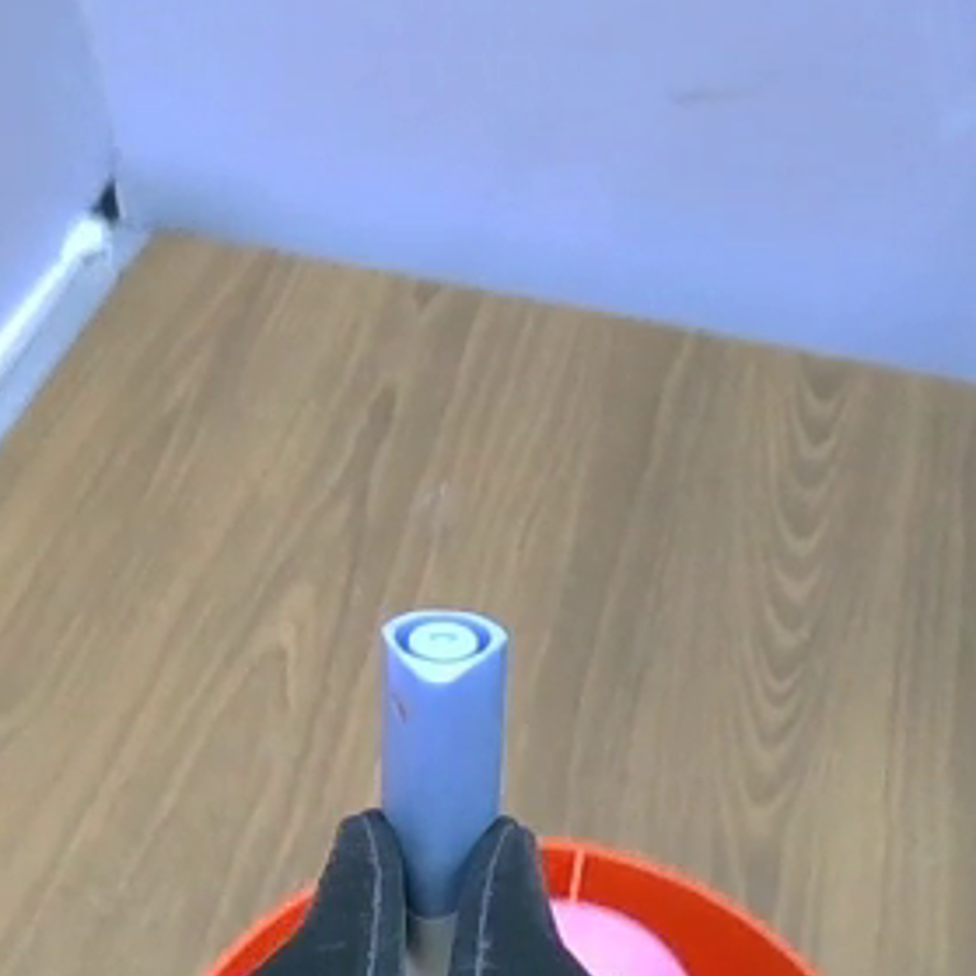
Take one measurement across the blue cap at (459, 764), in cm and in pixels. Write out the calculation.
True size ≈ 1.2 cm
Edges: (383, 764), (501, 764)
Apparent size = 501 - 383 = 118 px
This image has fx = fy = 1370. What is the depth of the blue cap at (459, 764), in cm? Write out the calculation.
Depth = focal length * true size / apparent size = 1370 * 1.2 / 118 = 13.9 cm
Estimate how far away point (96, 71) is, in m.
0.591
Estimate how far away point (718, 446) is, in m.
0.520
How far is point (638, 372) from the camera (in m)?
0.546
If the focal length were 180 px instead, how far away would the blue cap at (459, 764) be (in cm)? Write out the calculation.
Depth = focal length * true size / apparent size = 180 * 1.2 / 118 = 1.8 cm
